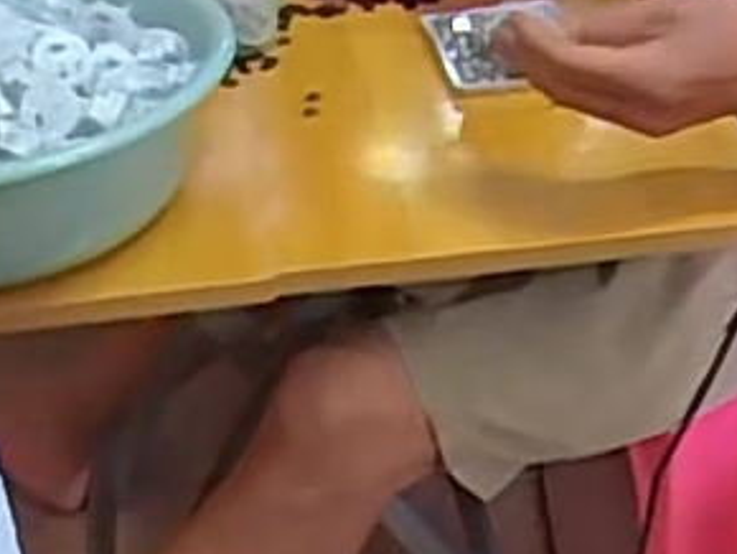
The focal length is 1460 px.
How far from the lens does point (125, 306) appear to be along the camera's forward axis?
778 mm

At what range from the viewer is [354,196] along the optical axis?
2.952ft

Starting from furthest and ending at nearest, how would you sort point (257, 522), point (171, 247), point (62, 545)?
point (62, 545) > point (257, 522) > point (171, 247)

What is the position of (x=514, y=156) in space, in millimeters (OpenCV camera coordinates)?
(88, -73, 886)

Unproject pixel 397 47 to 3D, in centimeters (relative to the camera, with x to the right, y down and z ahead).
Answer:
(2.0, -15.9, 101.0)

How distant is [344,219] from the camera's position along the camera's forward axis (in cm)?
89.1

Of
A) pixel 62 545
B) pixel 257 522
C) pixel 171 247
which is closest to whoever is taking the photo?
pixel 171 247

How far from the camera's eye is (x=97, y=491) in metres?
1.347

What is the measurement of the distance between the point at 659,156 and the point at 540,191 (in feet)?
0.235

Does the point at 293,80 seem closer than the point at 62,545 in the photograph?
Yes

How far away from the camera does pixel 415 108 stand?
0.955 metres

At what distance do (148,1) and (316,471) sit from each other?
1.000 feet

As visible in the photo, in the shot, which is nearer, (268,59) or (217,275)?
(217,275)

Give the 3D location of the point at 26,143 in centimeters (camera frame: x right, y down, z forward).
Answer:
(-17.3, -6.8, 73.3)

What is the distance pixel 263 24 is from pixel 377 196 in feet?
0.622

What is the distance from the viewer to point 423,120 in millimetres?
933

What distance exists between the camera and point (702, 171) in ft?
2.877

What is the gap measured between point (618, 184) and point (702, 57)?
0.131 metres

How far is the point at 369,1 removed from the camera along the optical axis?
1.083m

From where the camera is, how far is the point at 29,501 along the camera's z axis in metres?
1.352

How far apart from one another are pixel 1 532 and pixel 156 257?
0.255 m

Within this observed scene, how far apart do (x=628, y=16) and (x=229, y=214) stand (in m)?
0.257

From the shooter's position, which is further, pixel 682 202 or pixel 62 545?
pixel 62 545
